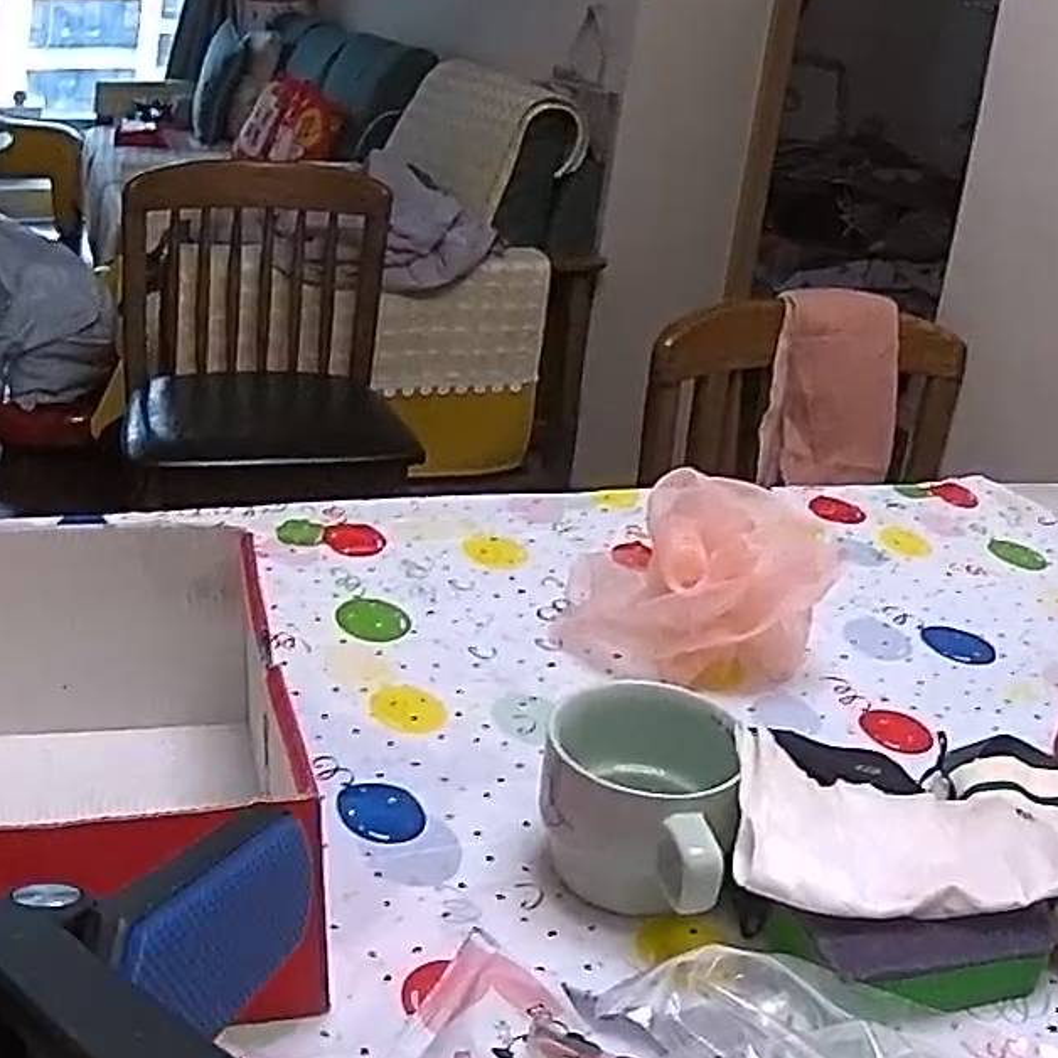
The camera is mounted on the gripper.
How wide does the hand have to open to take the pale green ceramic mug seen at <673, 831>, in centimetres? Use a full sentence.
The width of the pale green ceramic mug seen at <673, 831> is 7.9 centimetres.
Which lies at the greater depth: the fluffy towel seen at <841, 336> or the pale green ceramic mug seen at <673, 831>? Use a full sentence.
In this photo, of the fluffy towel seen at <841, 336> and the pale green ceramic mug seen at <673, 831>, the more distant one is the fluffy towel.
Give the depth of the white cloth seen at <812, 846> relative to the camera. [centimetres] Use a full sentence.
The z-distance from the camera to the white cloth seen at <812, 846> is 48.7 centimetres.
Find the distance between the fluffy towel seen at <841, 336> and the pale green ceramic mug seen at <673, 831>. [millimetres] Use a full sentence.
Between the fluffy towel seen at <841, 336> and the pale green ceramic mug seen at <673, 831>, the distance is 1036 millimetres.
